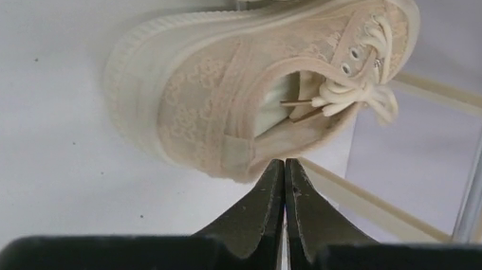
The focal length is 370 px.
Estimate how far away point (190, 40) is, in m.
0.180
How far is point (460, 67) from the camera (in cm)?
36.4
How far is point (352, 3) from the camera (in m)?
0.234
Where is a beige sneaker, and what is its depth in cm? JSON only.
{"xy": [220, 93], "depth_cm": 16.2}
